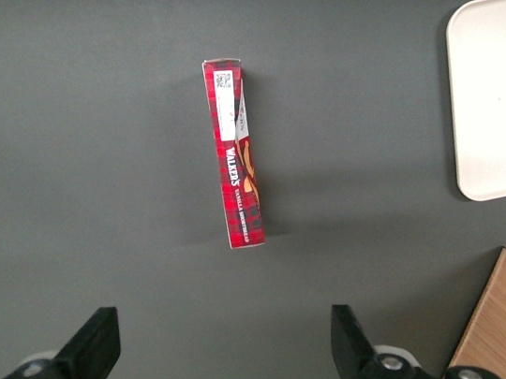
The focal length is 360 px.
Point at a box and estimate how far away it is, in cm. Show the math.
Position in the image: (236, 167)
Edges: (220, 59), (249, 246)
Apparent size = sqrt((249 - 220)^2 + (246 - 59)^2) = 189 px
Physical size: about 22.8 cm
Depth = focal length * physical size / apparent size = 360 * 22.8 / 189 = 43.4 cm
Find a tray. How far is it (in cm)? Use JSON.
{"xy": [498, 94], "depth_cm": 48.8}
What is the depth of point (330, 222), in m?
0.528
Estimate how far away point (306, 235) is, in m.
0.531
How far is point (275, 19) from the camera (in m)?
0.462
